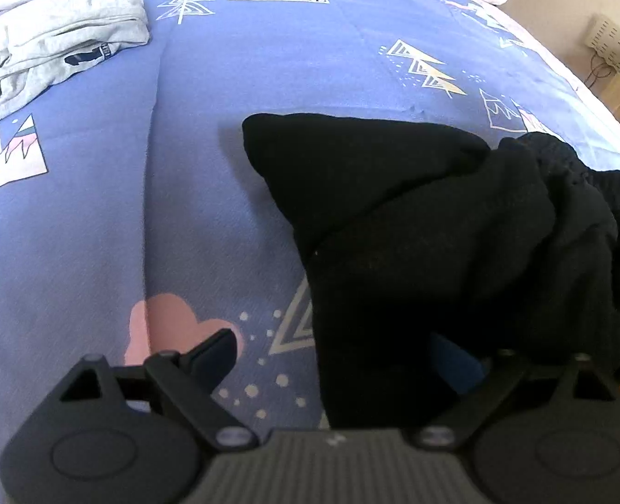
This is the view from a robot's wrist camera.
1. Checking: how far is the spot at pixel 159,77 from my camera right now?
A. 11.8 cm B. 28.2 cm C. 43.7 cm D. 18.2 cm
B
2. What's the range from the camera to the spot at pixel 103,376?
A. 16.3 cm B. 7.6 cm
B
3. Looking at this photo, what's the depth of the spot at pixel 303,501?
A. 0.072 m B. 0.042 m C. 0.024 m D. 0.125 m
B
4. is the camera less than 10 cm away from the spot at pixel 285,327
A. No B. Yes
A
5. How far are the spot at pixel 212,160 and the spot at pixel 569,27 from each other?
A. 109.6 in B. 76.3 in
B
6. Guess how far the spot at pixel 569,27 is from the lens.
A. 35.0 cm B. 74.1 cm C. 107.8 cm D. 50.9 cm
C
